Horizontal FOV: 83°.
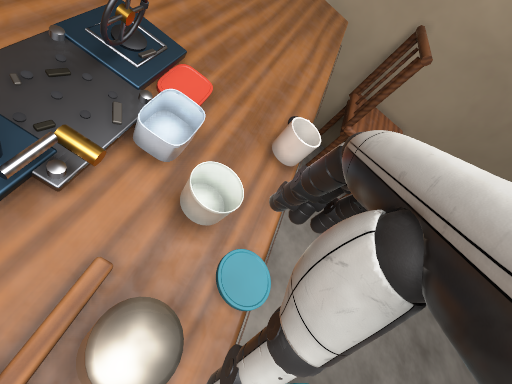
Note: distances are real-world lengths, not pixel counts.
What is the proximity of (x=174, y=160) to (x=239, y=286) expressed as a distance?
259 millimetres

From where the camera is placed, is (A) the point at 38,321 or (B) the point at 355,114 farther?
(B) the point at 355,114

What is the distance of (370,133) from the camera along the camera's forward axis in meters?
0.15

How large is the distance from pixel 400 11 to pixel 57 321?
1.92 metres

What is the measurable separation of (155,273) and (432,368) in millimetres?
2014

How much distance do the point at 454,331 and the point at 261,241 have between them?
0.49 meters

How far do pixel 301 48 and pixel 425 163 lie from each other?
1119 millimetres

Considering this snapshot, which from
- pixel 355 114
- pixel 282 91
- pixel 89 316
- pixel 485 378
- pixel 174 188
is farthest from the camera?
pixel 355 114

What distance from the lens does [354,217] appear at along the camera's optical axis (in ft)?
0.36

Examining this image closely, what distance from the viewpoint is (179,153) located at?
0.54 meters

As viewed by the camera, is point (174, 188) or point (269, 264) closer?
point (174, 188)

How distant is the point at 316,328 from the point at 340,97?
6.725 feet

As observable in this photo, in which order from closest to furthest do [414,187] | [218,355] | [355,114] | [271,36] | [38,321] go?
[414,187] → [38,321] → [218,355] → [271,36] → [355,114]

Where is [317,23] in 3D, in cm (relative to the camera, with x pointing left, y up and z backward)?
(-27.7, 75.9, -130.3)

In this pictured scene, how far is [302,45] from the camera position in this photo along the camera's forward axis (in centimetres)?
110.3

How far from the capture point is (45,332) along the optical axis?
1.051 feet

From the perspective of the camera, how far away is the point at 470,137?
6.130 feet

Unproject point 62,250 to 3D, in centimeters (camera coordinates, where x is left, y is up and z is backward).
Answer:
(25.7, -7.8, -38.4)

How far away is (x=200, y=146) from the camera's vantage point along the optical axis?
0.60m

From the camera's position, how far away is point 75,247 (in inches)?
15.49

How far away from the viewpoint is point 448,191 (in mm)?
89

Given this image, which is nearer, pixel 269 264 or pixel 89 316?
pixel 89 316

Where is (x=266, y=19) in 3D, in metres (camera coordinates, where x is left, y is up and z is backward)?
(-0.038, 0.624, -1.046)
